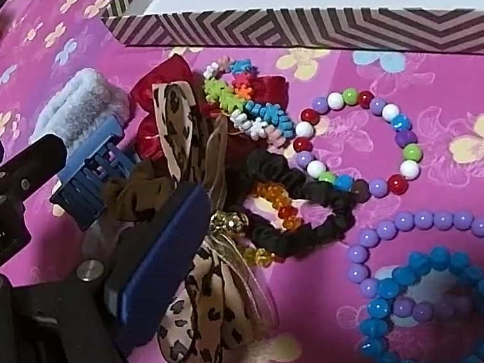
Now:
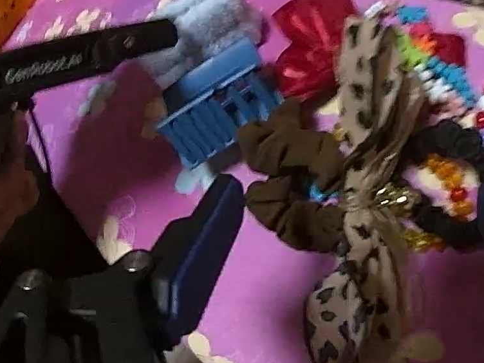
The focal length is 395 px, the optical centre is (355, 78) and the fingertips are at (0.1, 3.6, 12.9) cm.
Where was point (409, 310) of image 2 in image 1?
[260, 317]
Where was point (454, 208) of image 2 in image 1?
[283, 225]
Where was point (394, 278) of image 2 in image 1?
[238, 289]
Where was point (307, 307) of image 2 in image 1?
[162, 317]
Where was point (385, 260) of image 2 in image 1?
[227, 275]
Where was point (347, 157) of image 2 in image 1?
[176, 194]
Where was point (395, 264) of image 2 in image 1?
[238, 277]
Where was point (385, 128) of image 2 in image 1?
[194, 166]
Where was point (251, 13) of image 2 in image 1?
[117, 95]
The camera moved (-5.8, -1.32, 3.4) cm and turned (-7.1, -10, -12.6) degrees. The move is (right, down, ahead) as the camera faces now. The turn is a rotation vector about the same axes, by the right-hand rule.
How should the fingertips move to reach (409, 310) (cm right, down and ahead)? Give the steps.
In image 1: (260, 317)
Lens distortion: too large to triangulate
Depth by eye ≈ 13.9 cm
Right of the camera ≈ 2.2 cm
Down from the camera ≈ 9.4 cm
From the fingertips = (right, down, depth) - fingertips = (2.2, 9.4, 13.9) - (0.1, 3.6, 12.9) = (2.1, 5.8, 1.0) cm
Would closing now pinch that exact spot? no
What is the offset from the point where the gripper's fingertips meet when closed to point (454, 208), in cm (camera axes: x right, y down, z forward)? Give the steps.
In image 1: (283, 225)
Lens distortion: too large to triangulate
Depth by eye ≈ 16.1 cm
Right of the camera ≈ 4.3 cm
Down from the camera ≈ 5.7 cm
From the fingertips = (right, down, depth) - fingertips = (4.3, 5.7, 16.1) - (0.1, 3.6, 12.9) = (4.2, 2.1, 3.2) cm
Would closing now pinch that exact spot? no
